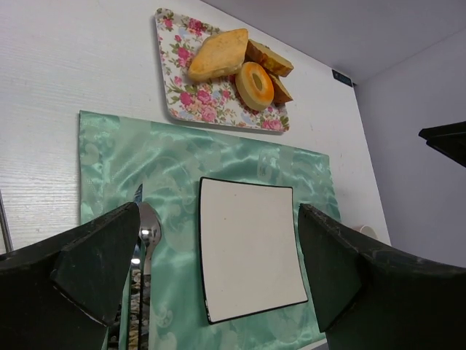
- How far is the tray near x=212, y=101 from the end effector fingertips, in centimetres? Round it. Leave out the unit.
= 41
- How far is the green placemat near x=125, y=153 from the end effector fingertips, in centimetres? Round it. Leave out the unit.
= 29
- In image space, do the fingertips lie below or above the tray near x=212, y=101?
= below
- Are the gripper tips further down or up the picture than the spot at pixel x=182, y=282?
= up
